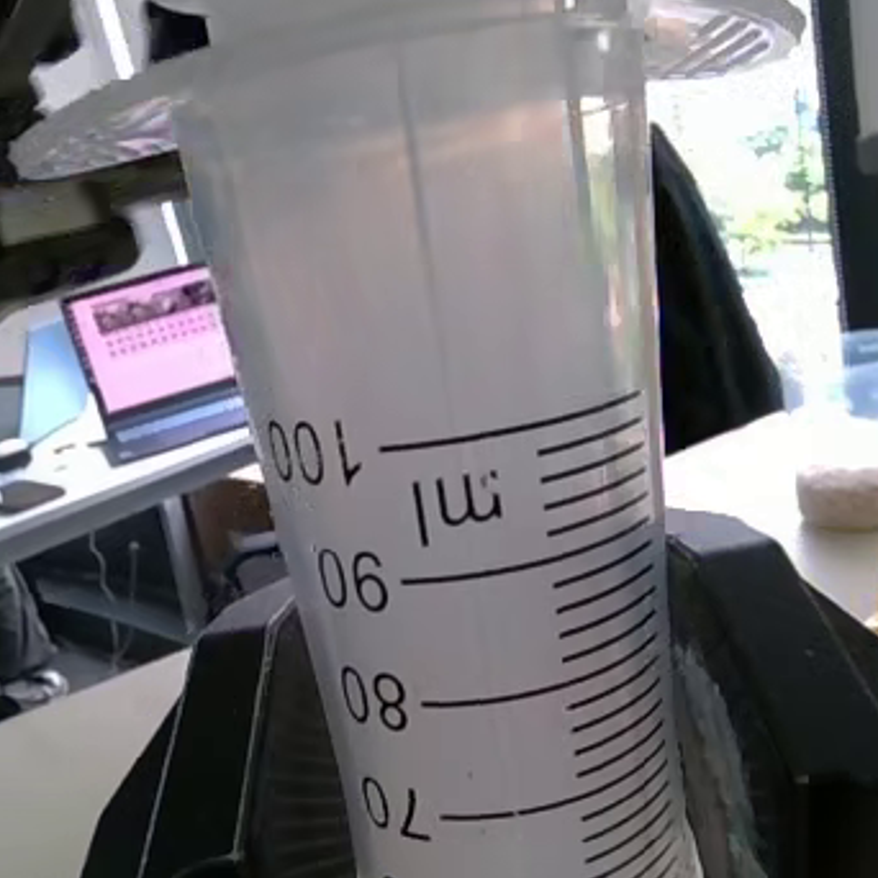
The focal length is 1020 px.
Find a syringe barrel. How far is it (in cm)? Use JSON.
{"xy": [417, 180], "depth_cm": 6.8}
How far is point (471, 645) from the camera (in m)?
0.077
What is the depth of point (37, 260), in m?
0.144
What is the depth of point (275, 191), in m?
0.071
